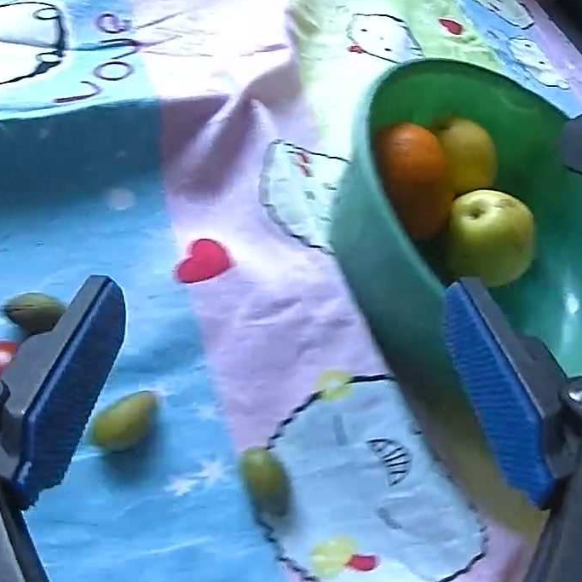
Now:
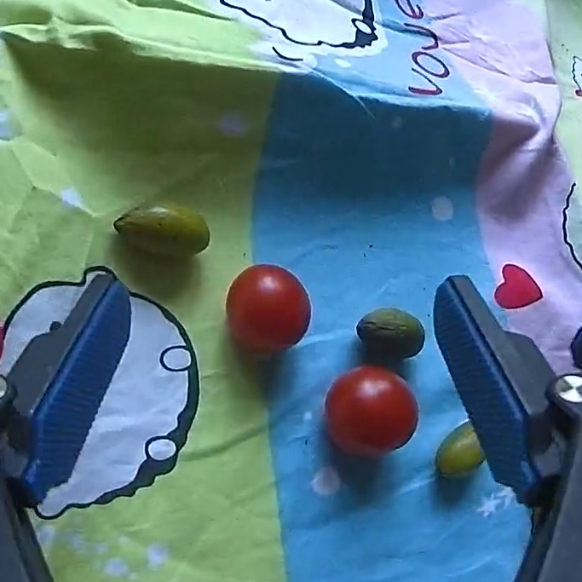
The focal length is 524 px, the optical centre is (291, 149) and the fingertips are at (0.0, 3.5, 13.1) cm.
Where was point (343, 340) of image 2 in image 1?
[6, 324]
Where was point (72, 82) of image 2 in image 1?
out of view
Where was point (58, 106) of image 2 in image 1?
out of view
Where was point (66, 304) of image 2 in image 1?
out of view
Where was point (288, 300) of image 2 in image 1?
out of view
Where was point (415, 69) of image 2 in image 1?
[87, 80]
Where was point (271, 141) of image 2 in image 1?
out of view
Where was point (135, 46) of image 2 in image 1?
out of view
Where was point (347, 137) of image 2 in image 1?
out of view
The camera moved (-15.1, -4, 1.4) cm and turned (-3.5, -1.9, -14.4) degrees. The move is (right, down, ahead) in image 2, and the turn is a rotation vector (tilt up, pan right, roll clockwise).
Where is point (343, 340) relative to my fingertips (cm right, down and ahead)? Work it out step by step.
Match in image 1: (6, 324)
Lens distortion: too large to triangulate
Depth ≈ 18.7 cm
Right of the camera ≈ 2.0 cm
Down from the camera ≈ 7.2 cm
From the fingertips = (right, down, depth) - fingertips = (2.0, 7.2, 18.7) - (0.0, 3.5, 13.1) = (2.0, 3.7, 5.6) cm
Is that point where the fingertips would close? no
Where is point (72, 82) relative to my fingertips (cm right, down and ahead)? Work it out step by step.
Match in image 1: out of view, so can't triangulate
Depth ≈ 16.3 cm
Right of the camera ≈ -7.3 cm
Down from the camera ≈ -2.3 cm
From the fingertips = (right, down, depth) - fingertips = (-7.3, -2.3, 16.3) - (0.0, 3.5, 13.1) = (-7.3, -5.8, 3.2) cm
Is that point where the fingertips would close? no
